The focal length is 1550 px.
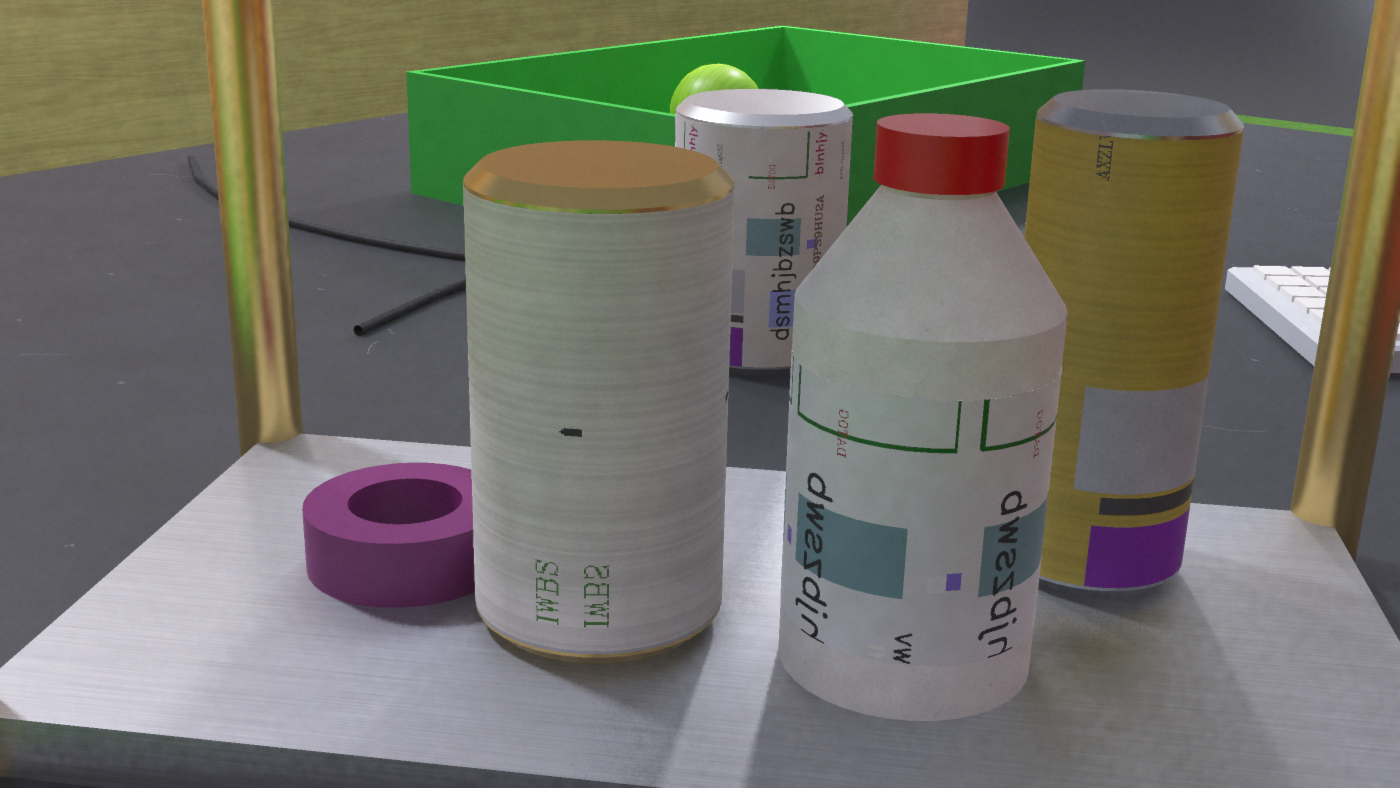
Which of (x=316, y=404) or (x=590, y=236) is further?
(x=316, y=404)

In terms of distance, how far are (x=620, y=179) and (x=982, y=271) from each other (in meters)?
0.086

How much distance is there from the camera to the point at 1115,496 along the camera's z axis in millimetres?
417

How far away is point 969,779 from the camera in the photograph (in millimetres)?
346

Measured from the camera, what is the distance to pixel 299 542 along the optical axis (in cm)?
45.3

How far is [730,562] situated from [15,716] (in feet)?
0.628

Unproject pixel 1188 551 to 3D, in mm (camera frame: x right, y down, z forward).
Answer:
(146, 47, 461)

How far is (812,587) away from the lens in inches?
14.62

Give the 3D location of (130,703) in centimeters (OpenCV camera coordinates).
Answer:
(-13.6, 7.4, 36.8)

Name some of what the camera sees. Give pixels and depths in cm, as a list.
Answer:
- can (1129,321): 40.0 cm

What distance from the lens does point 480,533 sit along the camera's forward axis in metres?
0.394

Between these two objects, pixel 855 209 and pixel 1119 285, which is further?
pixel 855 209

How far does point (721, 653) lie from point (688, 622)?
0.012 m

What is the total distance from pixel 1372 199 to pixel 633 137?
45.7cm

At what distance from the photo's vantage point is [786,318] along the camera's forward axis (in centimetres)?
64.1

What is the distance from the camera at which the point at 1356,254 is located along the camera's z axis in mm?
454

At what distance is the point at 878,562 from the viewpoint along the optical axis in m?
0.357

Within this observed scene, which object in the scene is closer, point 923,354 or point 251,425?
point 923,354
